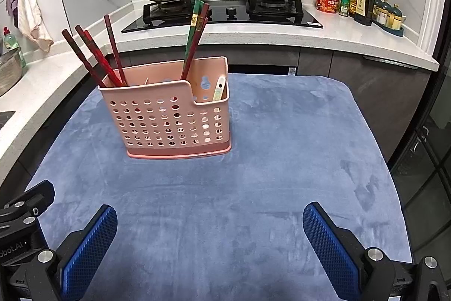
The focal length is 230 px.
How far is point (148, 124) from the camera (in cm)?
33.9
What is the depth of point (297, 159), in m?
0.366
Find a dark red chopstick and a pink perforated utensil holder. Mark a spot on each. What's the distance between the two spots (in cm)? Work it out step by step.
Dark red chopstick: pixel (83, 34), depth ~ 28.4 cm
Pink perforated utensil holder: pixel (164, 118), depth ~ 33.1 cm
Gap across the image ~ 18.0 cm
Depth gap = 33.1 - 28.4 = 4.7 cm
Total distance = sqrt(gap across the image**2 + depth gap**2) = sqrt(18.0**2 + 4.7**2) = 18.6 cm
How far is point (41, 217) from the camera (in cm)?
31.7
